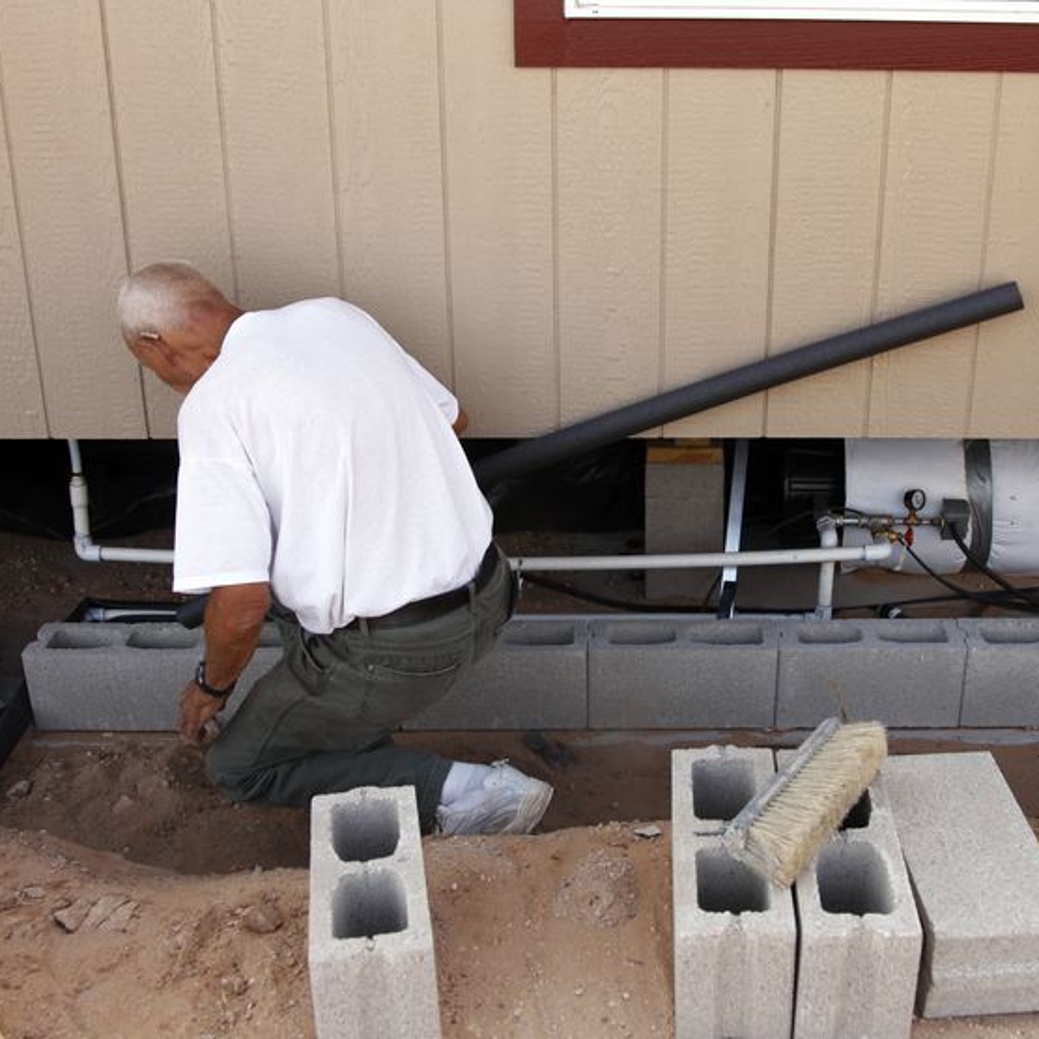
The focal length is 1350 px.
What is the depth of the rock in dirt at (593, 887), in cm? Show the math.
Opposite edges: (557, 892), (638, 892)
Physical size ≈ 17.8 cm
Size in pixels = 638 - 557 = 81 px
Distance from the camera = focal length × physical size / size in pixels = 1350 × 17.8 / 81 = 296.7 cm
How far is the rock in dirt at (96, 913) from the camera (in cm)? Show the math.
Opposite edges: (53, 916), (136, 911)
Physical size ≈ 18.7 cm
Size in pixels = √((136 - 53)² + (916 - 911)²) = 83 px
Distance from the camera = focal length × physical size / size in pixels = 1350 × 18.7 / 83 = 304.2 cm
